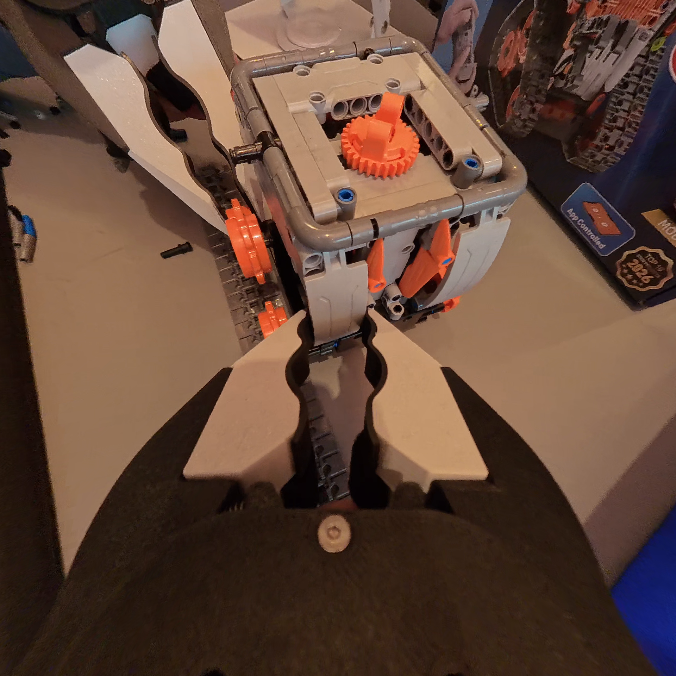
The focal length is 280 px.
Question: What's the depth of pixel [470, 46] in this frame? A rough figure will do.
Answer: Close to 25 centimetres.

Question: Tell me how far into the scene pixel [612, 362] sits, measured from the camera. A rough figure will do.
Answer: 20 centimetres.

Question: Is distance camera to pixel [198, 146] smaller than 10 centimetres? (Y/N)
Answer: N

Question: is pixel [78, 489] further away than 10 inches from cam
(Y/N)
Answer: N

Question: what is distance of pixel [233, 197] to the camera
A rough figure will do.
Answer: Pixel [233, 197] sits about 25 centimetres away.

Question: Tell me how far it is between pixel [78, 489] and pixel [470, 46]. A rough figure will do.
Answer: That's roughly 46 centimetres.

